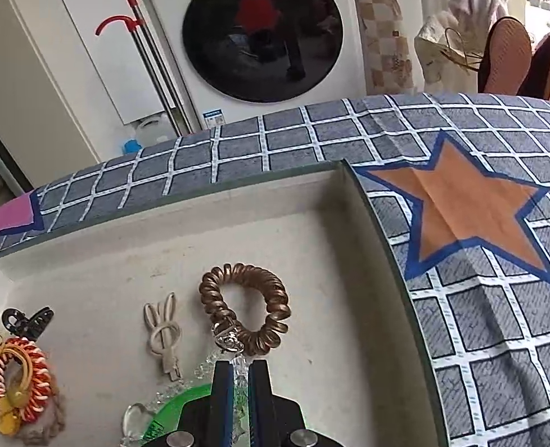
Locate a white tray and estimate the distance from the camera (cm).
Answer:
(392,340), 13.8 cm

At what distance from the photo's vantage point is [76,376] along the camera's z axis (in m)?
0.159

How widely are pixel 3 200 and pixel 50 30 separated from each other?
1.859 feet

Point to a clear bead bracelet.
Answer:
[189, 384]

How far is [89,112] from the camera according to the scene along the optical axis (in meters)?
0.901

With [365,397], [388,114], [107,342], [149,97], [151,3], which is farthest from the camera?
[149,97]

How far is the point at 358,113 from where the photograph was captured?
12.11 inches

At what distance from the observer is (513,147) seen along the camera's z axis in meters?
0.246

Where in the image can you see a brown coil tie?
(246, 306)

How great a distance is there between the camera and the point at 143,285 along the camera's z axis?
0.657 feet

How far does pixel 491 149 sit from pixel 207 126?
1063mm

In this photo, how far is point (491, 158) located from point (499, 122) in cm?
7.2

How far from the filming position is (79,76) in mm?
860

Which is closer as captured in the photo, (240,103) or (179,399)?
(179,399)

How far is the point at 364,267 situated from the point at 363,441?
8.7cm

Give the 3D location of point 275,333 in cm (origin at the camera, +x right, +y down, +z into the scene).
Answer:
(0.1, 5.0, 15.1)

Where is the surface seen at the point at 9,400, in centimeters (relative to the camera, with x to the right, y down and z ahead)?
(-15.2, 9.5, 13.5)

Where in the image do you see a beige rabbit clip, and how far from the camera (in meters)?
[165,337], 0.166 meters

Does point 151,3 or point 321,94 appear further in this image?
point 321,94

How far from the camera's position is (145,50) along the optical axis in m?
0.791

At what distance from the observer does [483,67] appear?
1.963ft
